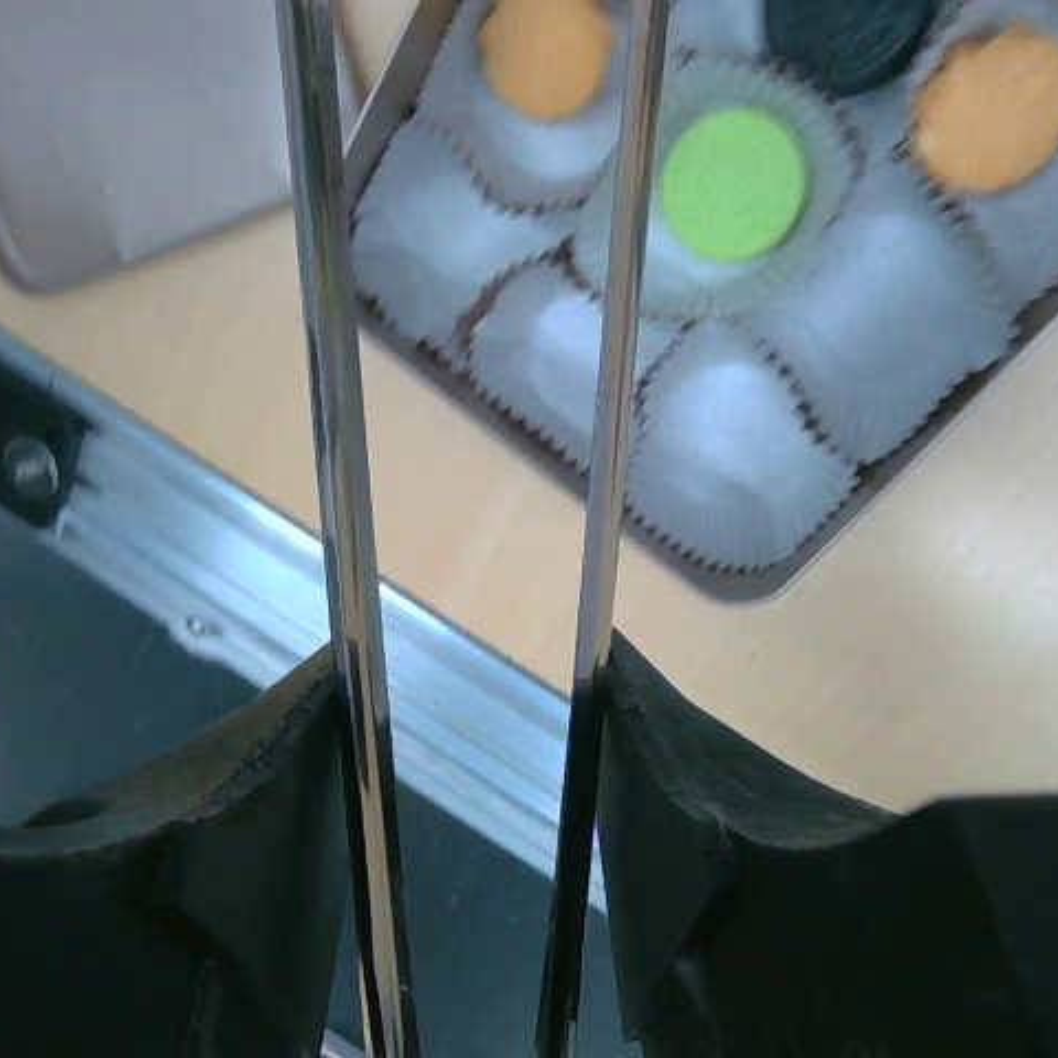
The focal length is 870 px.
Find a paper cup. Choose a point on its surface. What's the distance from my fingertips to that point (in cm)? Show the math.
Where the fingertips would meet: pixel (477, 648), depth ≈ 14.9 cm
Paper cup: pixel (732, 483), depth ≈ 29.9 cm
Forward = object depth - fingertip depth = 29.9 - 14.9 = 15.0 cm
Right of the fingertips ≈ 8.2 cm
Down from the fingertips ≈ -3.7 cm
Straight-line distance = sqrt(forward^2 + right^2 + down^2) = sqrt(15.0^2 + 8.2^2 + (-3.7)^2) = 17.5 cm
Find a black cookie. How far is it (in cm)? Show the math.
Location: (854, 45)
Edges: (770, 47), (918, 47)
Size in pixels = 918 - 770 = 148 px
Physical size ≈ 3.9 cm
Distance from the camera = focal length * physical size / size in pixels = 870 * 3.9 / 148 = 22.9 cm
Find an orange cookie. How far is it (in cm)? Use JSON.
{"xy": [1001, 104], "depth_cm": 22.6}
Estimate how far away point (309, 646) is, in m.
0.395
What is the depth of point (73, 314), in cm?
36.8
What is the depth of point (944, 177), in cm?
23.4
